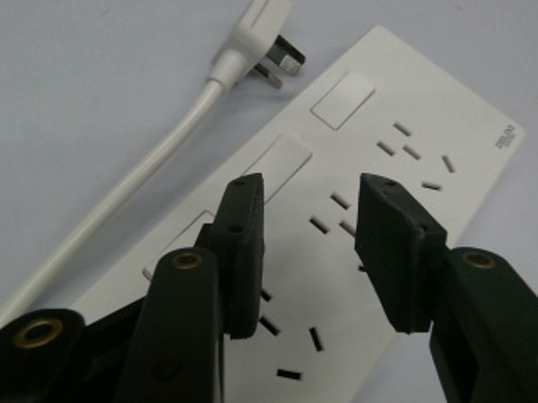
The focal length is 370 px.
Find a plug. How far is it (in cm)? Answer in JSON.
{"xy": [254, 42], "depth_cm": 15.0}
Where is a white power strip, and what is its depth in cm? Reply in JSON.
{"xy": [385, 120], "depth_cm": 15.2}
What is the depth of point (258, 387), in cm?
11.1
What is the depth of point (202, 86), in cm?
17.7
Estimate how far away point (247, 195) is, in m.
0.092
